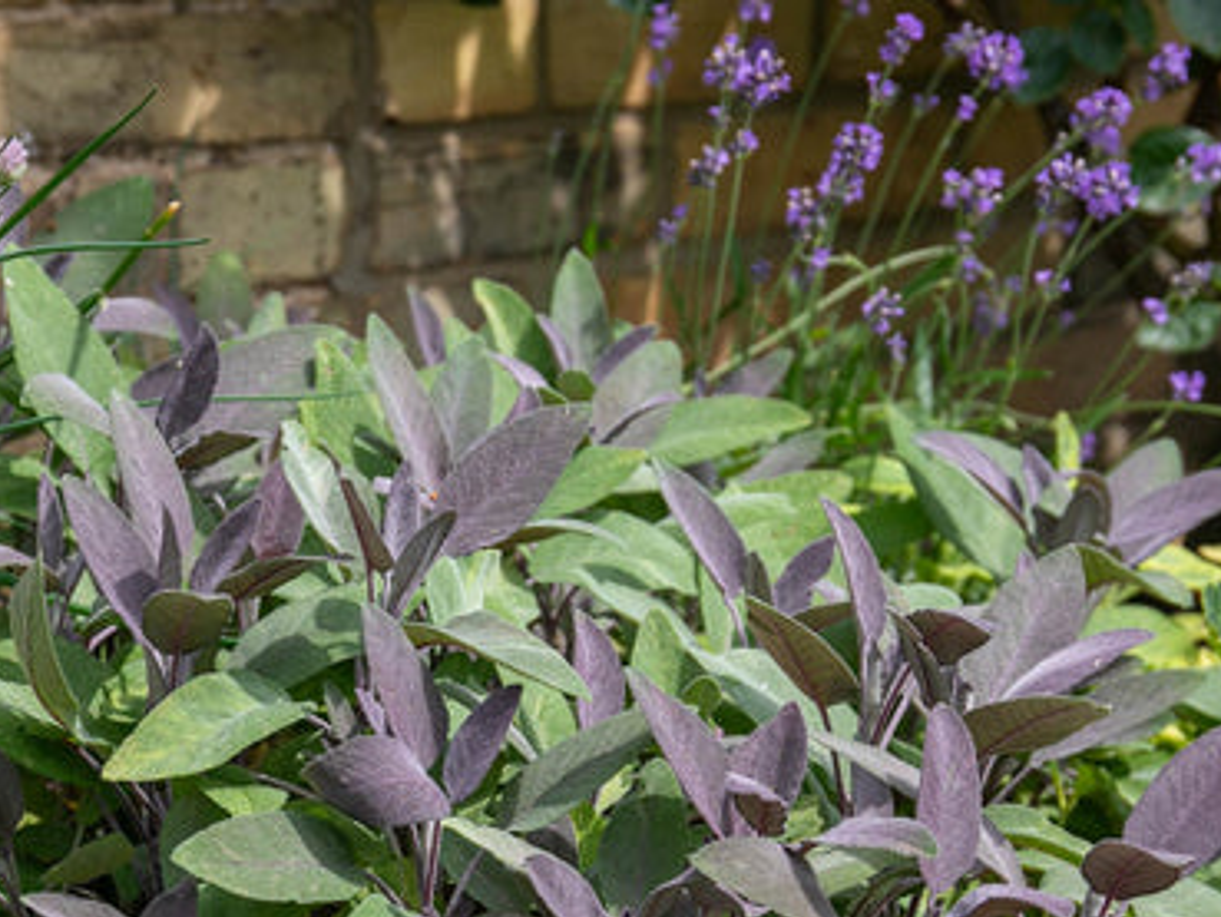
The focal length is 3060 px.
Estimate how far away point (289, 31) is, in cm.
141.4
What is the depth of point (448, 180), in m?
1.497
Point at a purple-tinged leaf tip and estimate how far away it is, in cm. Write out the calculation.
Location: (948, 799)
Opposite edges: (948, 706), (951, 888)
Apparent span = √((951 − 948)² + (888 − 706)²) = 182 px
Physical span ≈ 5.0 cm
Distance = focal length × physical span ÷ apparent span = 3060 × 5.0 ÷ 182 = 84.1 cm
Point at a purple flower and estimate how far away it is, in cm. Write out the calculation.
Location: (1086, 187)
Opposite edges: (1037, 187), (1139, 193)
Apparent span = √((1139 − 1037)² + (193 − 187)²) = 102 px
Physical span ≈ 4.3 cm
Distance = focal length × physical span ÷ apparent span = 3060 × 4.3 ÷ 102 = 129.0 cm
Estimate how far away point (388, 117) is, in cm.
146.1
